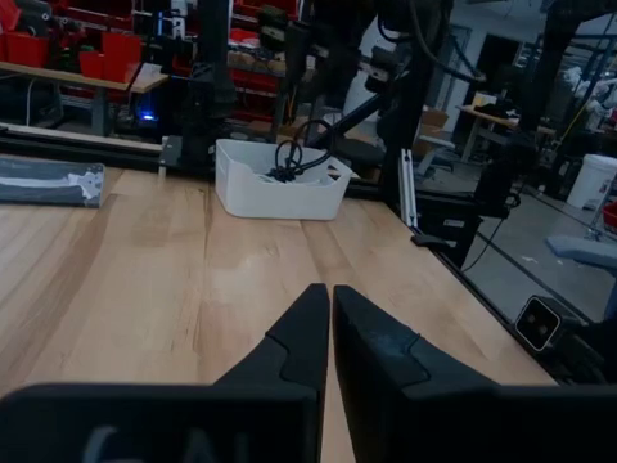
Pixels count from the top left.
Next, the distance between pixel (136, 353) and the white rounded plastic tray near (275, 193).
About 33.7 cm
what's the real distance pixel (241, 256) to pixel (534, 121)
About 57.8 cm
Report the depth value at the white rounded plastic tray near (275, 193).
About 60.8 cm
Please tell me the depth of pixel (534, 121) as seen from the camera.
About 73.6 cm
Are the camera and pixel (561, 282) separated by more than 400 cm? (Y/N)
N
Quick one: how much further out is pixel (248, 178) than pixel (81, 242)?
About 13.4 cm
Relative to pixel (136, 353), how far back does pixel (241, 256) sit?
About 17.7 cm
